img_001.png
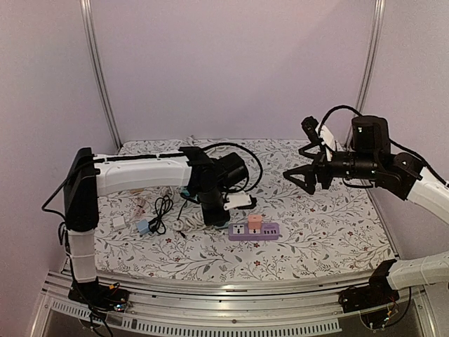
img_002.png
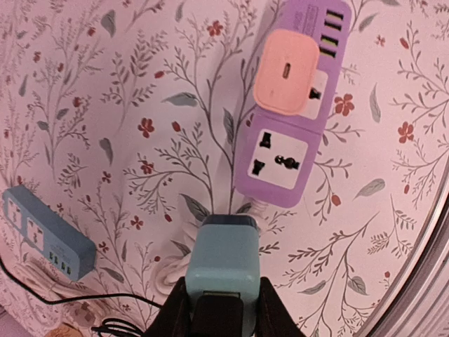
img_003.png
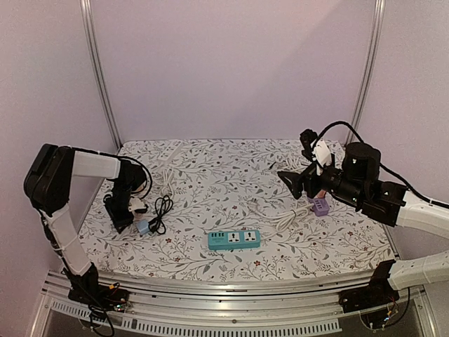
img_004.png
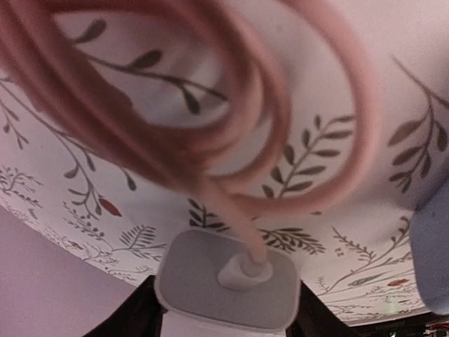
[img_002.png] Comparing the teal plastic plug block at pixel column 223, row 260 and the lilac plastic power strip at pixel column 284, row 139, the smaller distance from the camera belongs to the teal plastic plug block.
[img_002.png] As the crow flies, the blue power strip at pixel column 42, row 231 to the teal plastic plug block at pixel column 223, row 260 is 25.6cm.
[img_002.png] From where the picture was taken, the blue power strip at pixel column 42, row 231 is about 21.9cm away.
